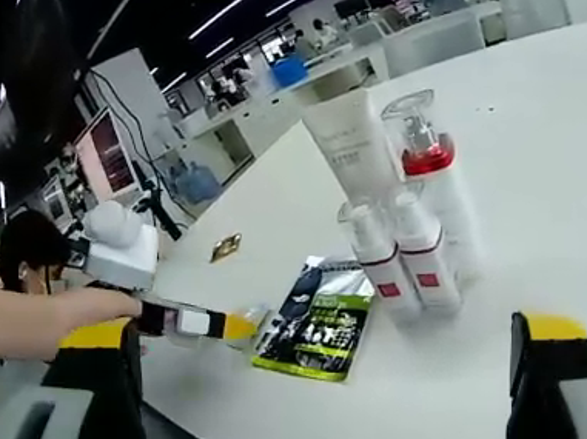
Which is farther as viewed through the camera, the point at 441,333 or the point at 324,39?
the point at 324,39

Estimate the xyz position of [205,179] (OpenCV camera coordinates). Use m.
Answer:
(-1.016, -0.442, 3.624)

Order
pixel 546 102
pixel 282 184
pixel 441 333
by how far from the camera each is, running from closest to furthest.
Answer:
pixel 441 333 → pixel 546 102 → pixel 282 184

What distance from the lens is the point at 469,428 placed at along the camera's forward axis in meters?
0.154

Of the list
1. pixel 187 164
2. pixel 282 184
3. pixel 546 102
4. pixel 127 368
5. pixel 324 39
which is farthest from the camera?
pixel 324 39

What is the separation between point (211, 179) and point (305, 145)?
2.979m

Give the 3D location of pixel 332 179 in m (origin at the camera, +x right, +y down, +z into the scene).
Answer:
(0.071, -0.074, 0.593)

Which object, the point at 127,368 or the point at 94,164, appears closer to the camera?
the point at 127,368

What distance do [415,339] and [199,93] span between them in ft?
19.264

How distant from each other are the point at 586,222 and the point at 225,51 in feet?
20.020

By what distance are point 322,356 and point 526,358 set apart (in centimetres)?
22.6

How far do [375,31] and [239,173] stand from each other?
2.309 m

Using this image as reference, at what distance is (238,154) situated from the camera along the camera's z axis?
406.2 cm

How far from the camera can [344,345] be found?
27.1 centimetres

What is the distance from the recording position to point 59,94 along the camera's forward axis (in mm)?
552

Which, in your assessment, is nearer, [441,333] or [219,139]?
[441,333]

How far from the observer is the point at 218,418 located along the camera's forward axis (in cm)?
26.8

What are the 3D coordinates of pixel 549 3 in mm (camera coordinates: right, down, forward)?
(1327, -1088, 1000)

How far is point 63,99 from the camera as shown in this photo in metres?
0.555

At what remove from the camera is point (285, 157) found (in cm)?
87.3

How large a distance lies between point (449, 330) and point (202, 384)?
0.259m

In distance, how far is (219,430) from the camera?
25.4 cm

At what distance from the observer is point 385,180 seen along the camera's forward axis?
23.3cm
